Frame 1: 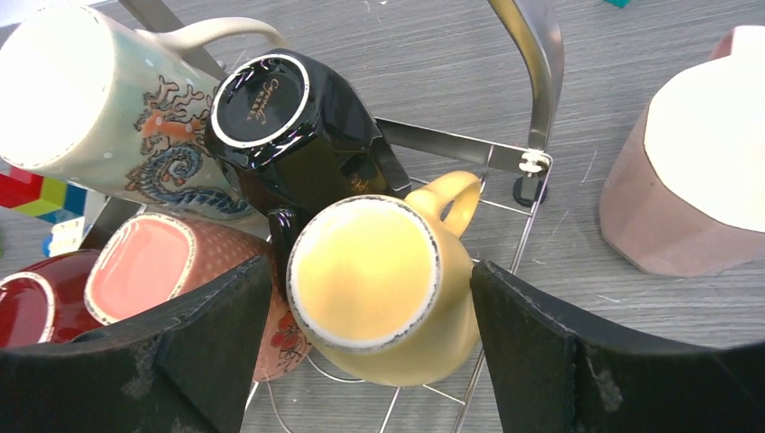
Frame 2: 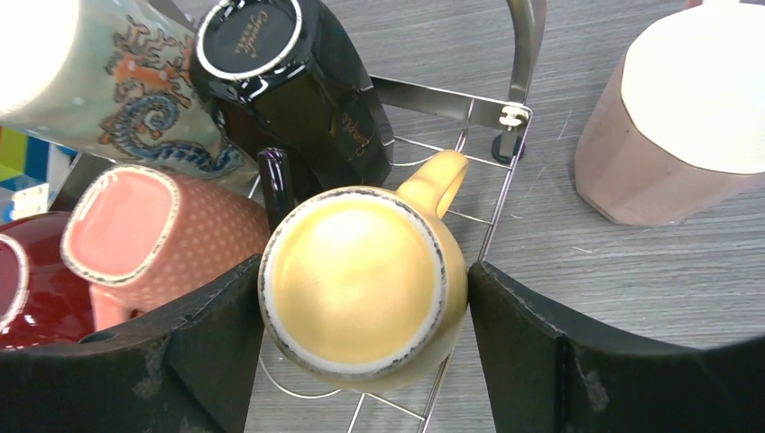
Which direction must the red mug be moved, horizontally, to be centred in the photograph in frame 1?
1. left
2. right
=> 2.
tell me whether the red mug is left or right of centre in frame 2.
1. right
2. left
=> 2.
